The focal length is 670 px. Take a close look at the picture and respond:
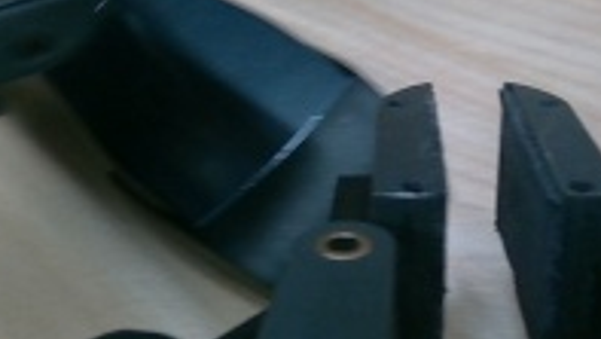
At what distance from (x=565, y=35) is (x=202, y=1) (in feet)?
0.288

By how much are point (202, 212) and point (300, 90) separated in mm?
31

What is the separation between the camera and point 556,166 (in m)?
0.076

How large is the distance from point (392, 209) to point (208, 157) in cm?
7.2

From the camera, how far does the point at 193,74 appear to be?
0.152 meters

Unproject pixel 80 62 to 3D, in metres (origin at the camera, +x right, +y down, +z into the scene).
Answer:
(-0.051, -0.026, 0.166)

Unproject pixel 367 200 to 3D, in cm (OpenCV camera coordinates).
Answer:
(0.8, 0.4, 8.2)

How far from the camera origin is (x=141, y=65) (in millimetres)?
159

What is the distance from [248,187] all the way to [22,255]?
0.196ft

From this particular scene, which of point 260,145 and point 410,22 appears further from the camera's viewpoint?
point 410,22

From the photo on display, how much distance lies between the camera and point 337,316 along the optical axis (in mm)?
60

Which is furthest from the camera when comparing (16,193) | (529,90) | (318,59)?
(16,193)

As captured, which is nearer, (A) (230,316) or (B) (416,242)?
(B) (416,242)

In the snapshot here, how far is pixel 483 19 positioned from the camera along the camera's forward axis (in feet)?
0.507

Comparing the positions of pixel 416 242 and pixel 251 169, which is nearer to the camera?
pixel 416 242

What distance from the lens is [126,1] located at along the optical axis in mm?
173

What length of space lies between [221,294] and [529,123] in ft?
0.246

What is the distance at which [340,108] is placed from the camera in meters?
0.134

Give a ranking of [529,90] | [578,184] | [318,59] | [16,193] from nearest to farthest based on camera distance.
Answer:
[578,184] < [529,90] < [318,59] < [16,193]

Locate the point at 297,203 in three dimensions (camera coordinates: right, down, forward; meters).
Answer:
(0.000, 0.006, 0.127)

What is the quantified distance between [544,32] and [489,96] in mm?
22

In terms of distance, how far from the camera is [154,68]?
0.157 meters

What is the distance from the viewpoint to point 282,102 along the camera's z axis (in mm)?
139
